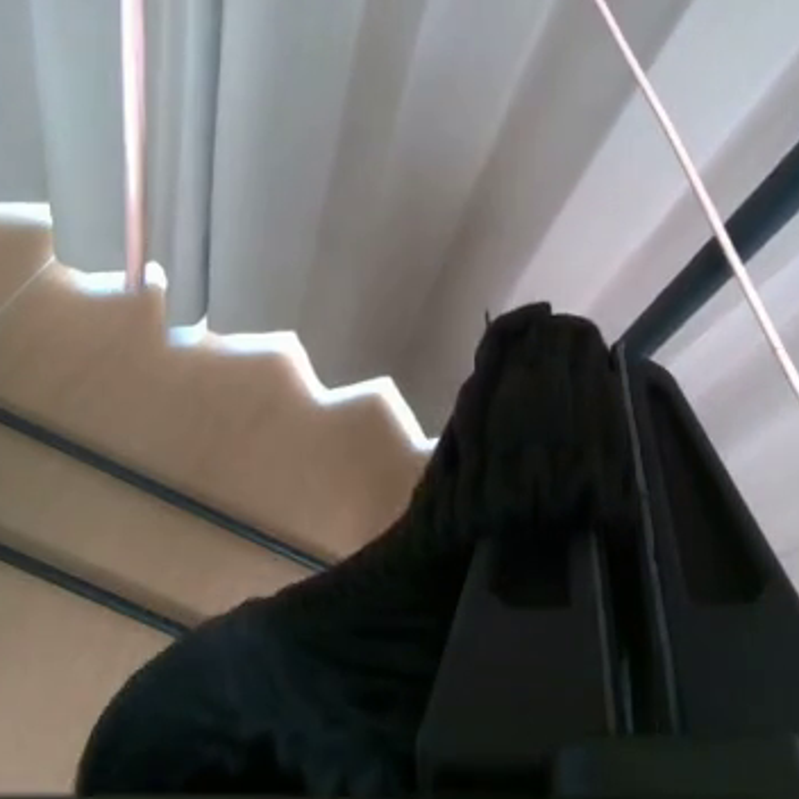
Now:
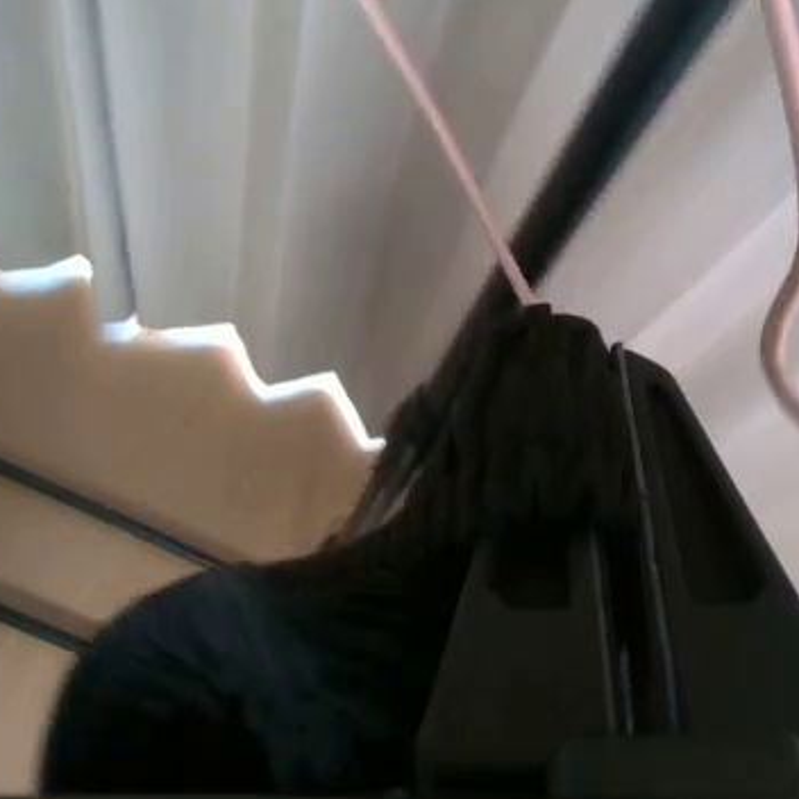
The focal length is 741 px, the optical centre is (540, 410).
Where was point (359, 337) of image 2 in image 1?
[415, 342]
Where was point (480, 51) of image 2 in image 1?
[570, 75]
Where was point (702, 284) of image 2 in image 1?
[763, 288]
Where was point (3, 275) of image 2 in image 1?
[85, 279]
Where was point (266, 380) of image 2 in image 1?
[327, 384]
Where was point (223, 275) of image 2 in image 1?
[296, 280]
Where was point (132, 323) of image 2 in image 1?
[201, 328]
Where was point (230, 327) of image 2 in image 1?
[291, 335]
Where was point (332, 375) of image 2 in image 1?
[388, 380]
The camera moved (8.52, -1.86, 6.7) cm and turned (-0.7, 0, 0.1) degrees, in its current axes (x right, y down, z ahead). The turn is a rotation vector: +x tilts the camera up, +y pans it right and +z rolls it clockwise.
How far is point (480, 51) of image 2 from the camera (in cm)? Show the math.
Same point in image 1: (570, 75)
Lens distortion: small
Corrected for the turn = (570, 75) rotated by (0.7, 0, -0.1) degrees = (570, 64)
Parallax in x = 570 − 480 = 90 px
Pixels from centre = 570 − 540 = 30 px
Depth = (focal length × move right − pixels from centre × move ahead) / parallax = (741 × 8.52 − 30 × 6.7) / 90 = (6313.32 − 201) / 90 = 6112.32 / 90 = 67.9 cm
